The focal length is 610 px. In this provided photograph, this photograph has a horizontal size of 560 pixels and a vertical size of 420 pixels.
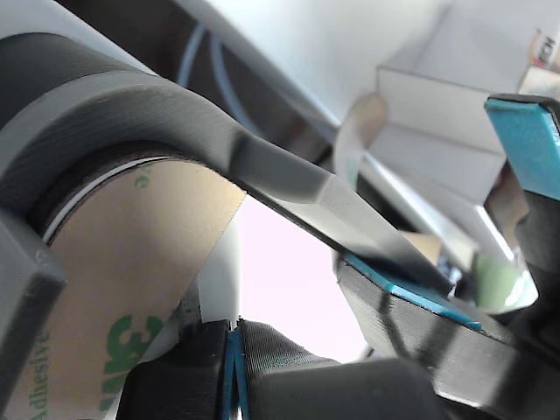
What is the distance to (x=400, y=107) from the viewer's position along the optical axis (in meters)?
0.30

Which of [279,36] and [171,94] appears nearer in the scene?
[171,94]

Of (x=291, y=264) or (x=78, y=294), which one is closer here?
(x=78, y=294)

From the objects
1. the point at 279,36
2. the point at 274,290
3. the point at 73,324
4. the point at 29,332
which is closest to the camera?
the point at 29,332

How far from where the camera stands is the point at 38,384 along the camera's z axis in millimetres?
93

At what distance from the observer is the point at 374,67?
29.4cm

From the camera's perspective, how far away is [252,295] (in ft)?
0.43

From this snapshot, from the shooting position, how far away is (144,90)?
94 mm

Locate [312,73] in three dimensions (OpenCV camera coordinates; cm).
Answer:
(1.0, -6.7, 26.4)

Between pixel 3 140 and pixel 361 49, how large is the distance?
22.4cm

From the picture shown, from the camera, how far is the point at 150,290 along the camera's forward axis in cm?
10.5

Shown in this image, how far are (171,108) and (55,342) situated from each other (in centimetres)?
4.5

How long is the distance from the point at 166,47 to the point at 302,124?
3.78 inches

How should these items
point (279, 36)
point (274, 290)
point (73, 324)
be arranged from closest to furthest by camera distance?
point (73, 324)
point (274, 290)
point (279, 36)

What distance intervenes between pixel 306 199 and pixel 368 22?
0.646 feet

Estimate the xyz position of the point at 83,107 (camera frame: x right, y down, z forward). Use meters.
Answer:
(-0.032, -0.018, 0.087)

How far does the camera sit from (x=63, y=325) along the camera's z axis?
3.64 inches

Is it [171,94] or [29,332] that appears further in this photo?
[171,94]

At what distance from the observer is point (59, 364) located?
0.10m

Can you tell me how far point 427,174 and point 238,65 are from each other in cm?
11.0

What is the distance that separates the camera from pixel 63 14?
129mm

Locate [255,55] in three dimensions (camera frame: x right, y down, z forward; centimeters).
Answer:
(-1.4, -7.0, 24.2)
